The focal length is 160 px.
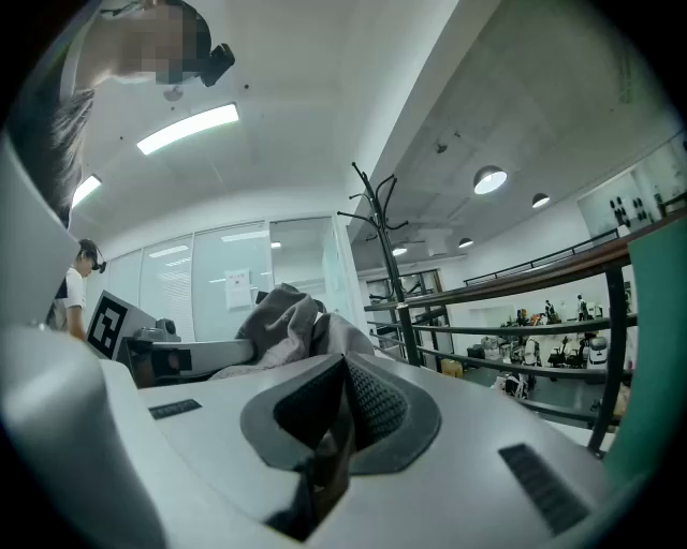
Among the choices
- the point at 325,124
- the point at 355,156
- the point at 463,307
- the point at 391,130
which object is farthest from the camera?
the point at 463,307

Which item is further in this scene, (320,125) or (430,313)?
(430,313)

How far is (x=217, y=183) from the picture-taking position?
1.982 m

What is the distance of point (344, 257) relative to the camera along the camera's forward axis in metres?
2.093

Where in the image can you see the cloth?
[281,322]

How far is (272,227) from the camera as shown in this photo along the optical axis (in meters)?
2.115

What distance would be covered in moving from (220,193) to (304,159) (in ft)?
4.639

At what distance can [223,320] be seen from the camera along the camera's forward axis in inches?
65.33

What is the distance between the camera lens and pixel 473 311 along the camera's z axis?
5.287 meters

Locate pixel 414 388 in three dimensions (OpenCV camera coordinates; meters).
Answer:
(0.031, 0.051, 0.060)

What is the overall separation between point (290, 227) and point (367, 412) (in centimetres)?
241.3

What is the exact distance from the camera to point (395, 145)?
104.9 centimetres

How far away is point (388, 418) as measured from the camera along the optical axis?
0.061 m

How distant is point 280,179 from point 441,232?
4552mm

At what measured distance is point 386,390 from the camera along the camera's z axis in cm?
6.5

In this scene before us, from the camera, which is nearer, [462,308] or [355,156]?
[355,156]

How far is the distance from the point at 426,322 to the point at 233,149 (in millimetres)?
7255

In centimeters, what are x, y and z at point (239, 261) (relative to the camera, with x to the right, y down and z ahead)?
(-133.2, -16.8, 185.9)
